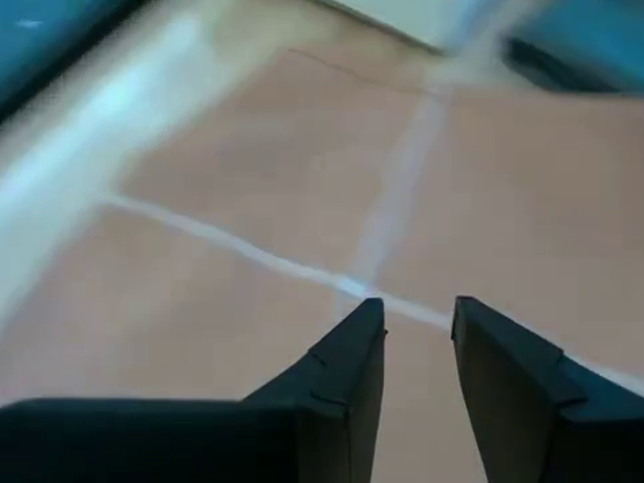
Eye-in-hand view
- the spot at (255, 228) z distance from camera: 24.4 centimeters
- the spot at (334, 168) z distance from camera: 25.4 centimeters
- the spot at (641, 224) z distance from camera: 21.0 centimeters
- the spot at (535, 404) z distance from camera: 5.9 centimeters
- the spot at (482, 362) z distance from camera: 8.1 centimeters
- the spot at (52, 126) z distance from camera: 30.1 centimeters
